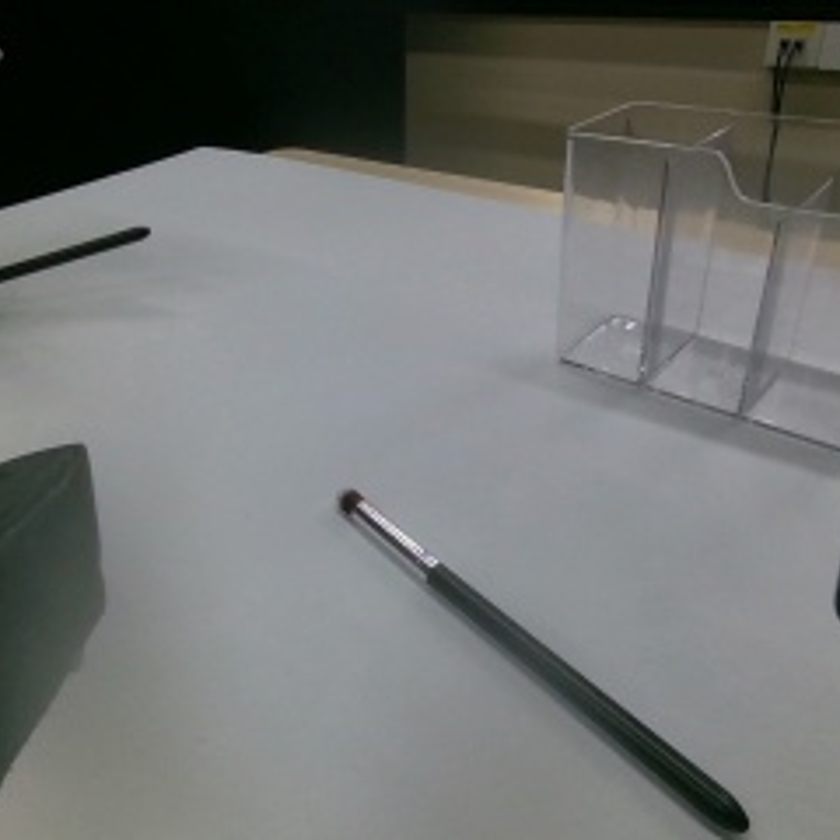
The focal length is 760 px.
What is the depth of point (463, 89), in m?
1.658
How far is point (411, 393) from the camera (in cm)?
33.0
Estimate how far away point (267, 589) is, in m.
0.237
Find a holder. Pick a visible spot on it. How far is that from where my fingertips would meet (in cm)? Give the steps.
Where the fingertips would meet: at (458, 462), depth ≈ 11.2 cm
Holder: at (757, 218), depth ≈ 25.6 cm
Forward = object depth - fingertip depth = 25.6 - 11.2 = 14.4 cm
Right of the fingertips ≈ 11.3 cm
Down from the fingertips ≈ -7.4 cm
Straight-line distance = √(forward² + right² + down²) = √(14.4² + 11.3² + (-7.4)²) = 19.7 cm
